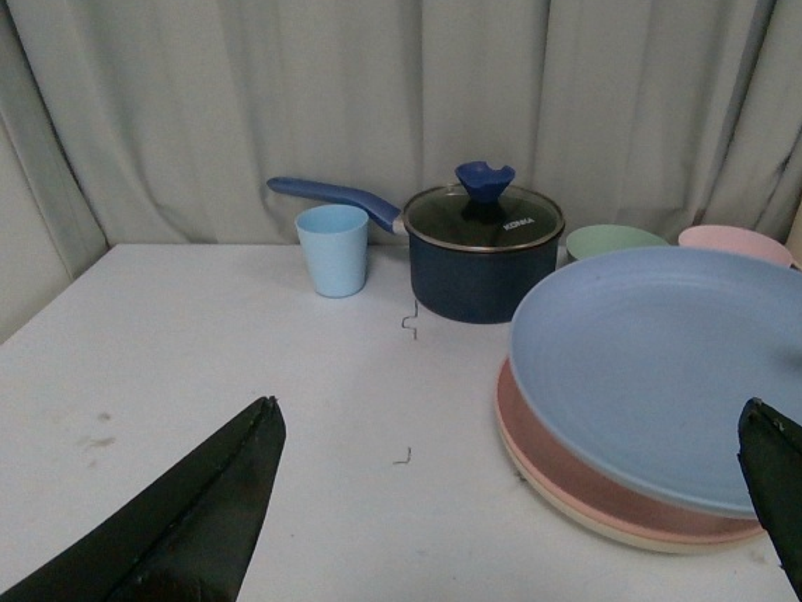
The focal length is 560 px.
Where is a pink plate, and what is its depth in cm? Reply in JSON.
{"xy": [619, 514], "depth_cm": 35.0}
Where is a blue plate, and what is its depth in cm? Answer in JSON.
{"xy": [642, 347], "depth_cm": 40.6}
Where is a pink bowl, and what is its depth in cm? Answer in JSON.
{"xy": [718, 237], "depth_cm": 67.5}
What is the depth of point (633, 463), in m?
0.339
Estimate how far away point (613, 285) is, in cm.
44.6
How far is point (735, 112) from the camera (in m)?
0.628
